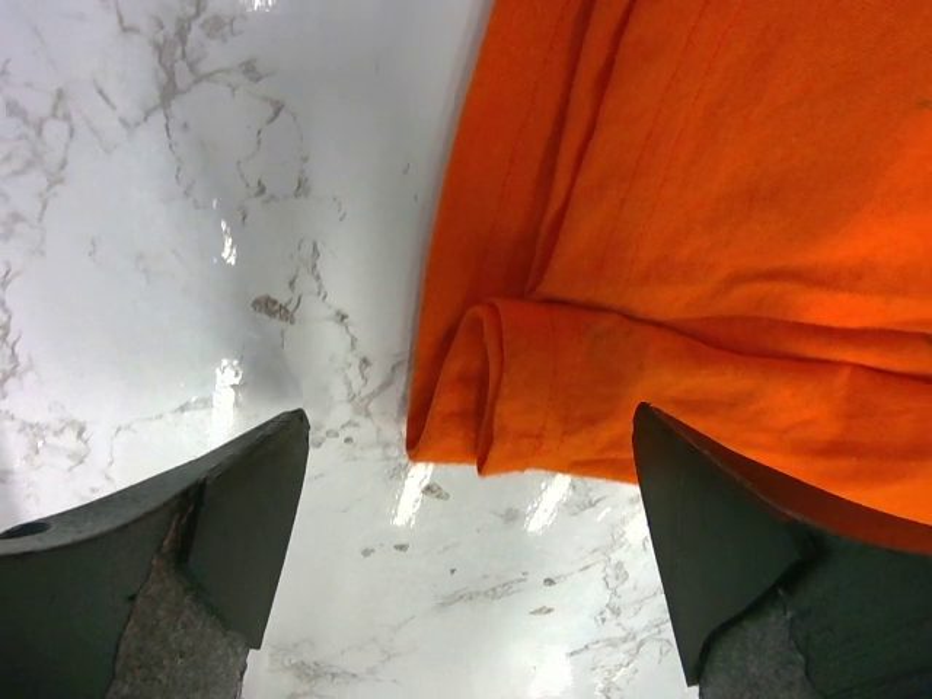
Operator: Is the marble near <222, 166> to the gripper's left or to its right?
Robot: Left.
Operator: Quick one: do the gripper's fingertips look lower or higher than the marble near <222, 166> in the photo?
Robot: Lower.
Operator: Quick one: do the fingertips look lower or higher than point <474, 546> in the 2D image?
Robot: Higher.
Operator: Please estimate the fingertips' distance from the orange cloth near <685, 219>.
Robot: ~0.072m.
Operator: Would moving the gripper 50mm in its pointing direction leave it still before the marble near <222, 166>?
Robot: No.
